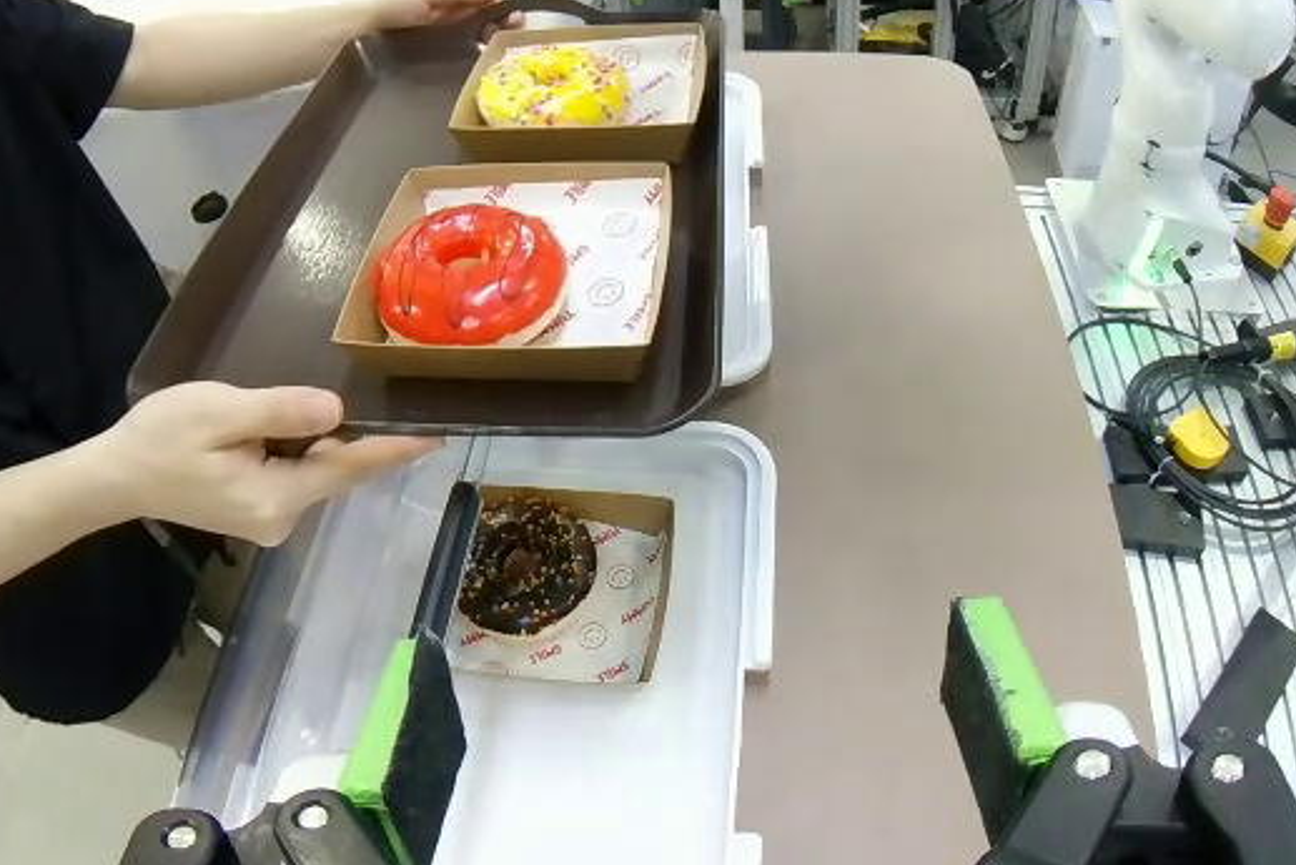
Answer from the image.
The z-distance from the camera to the yellow donut at pixel column 562, row 83 is 522 mm.
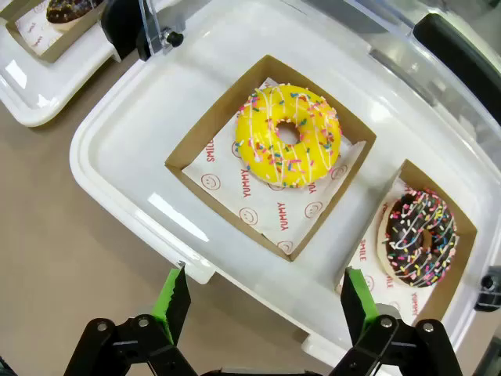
The z-distance from the camera to the white serving tray at pixel column 122, row 144 is 241 mm.
